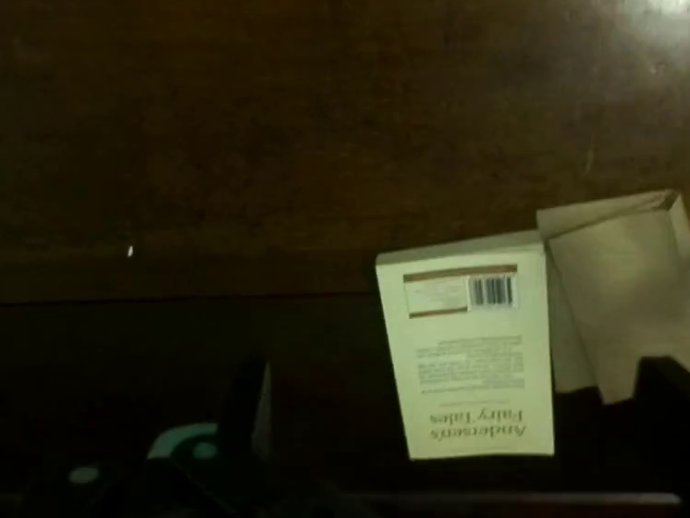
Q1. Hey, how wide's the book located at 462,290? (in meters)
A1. Maybe 0.124 m.

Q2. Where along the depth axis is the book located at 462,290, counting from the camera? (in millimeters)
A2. I'd estimate 520 mm.

